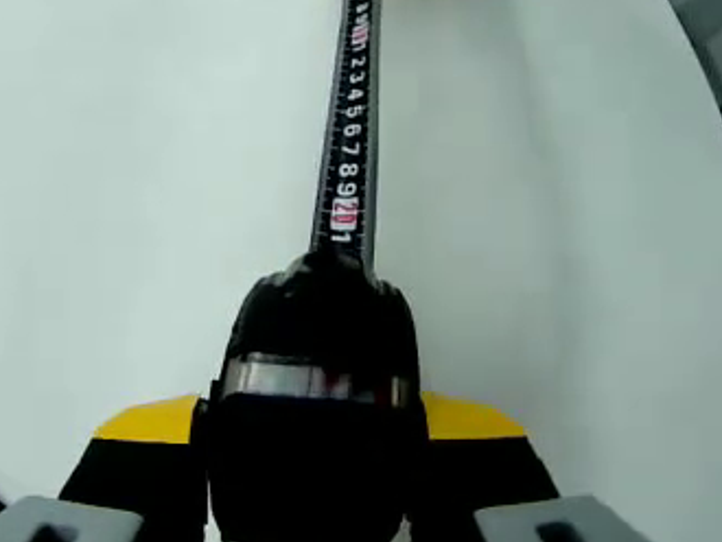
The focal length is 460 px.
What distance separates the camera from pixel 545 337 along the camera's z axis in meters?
0.180

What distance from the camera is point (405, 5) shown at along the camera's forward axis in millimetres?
227

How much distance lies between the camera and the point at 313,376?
8.9cm

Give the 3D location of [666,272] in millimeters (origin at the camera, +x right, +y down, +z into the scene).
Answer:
(152, 7, 195)

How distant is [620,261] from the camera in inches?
7.61

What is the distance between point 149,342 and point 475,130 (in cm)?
17.0

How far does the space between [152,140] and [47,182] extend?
5.6 cm

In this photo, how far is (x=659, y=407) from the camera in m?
0.175

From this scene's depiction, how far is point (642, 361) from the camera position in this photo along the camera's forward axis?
0.180 m

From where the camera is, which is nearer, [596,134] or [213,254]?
[213,254]

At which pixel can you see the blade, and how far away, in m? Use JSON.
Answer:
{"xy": [348, 95], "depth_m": 0.197}

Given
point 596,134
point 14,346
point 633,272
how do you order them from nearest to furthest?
point 14,346, point 633,272, point 596,134

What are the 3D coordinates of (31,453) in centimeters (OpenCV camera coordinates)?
(-13.0, 8.2, 14.3)

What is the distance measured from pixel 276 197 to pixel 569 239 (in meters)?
0.131

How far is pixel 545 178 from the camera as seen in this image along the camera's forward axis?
0.202 m

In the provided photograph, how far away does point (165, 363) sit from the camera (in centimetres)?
16.2

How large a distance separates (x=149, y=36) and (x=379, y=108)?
0.132m

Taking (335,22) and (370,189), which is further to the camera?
(335,22)

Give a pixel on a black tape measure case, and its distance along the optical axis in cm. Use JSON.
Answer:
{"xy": [318, 403], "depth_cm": 8.6}
